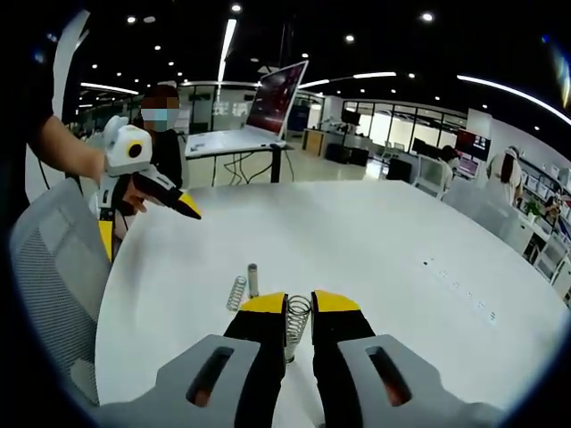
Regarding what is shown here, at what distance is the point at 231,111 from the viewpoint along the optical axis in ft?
15.971

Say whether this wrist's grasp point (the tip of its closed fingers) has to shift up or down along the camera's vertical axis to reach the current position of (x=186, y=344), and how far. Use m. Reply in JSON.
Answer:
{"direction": "down", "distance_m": 0.091}

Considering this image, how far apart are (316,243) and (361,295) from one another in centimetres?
14.0

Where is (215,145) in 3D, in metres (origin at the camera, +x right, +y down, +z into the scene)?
(-0.198, -0.165, 0.437)

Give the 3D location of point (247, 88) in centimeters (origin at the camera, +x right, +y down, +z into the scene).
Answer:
(-135.2, -363.5, 470.4)

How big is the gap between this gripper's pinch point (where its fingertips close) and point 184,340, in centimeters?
15.9

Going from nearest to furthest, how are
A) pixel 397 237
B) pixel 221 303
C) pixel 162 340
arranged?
1. pixel 162 340
2. pixel 221 303
3. pixel 397 237

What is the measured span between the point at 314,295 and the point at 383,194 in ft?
2.251

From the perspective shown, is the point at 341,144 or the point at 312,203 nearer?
the point at 312,203

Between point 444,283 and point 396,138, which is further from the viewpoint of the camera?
point 396,138

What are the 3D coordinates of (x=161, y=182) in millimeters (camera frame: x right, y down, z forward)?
(-207, -44, 246)

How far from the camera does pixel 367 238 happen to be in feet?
1.294

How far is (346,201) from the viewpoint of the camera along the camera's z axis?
1.871 ft

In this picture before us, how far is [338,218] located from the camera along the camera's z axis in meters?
0.465

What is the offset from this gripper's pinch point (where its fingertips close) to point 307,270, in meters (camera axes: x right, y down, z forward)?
(0.019, 0.035, 0.168)

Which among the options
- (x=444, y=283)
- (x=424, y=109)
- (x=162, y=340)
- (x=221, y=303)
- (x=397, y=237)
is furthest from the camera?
(x=424, y=109)

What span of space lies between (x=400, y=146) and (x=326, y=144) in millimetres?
2288

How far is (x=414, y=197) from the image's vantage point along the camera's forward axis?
725 millimetres

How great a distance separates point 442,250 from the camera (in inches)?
14.59

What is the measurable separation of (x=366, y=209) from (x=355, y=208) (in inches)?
1.36

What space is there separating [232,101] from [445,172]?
17.993ft

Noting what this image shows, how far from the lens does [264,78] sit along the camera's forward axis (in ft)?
2.026

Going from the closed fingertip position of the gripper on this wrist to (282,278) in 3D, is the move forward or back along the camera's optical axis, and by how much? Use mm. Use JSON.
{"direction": "forward", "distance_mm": 147}

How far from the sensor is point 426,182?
2006 millimetres

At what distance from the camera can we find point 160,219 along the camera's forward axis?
1.179ft

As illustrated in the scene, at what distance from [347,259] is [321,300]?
0.252m

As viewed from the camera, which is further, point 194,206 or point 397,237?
point 397,237
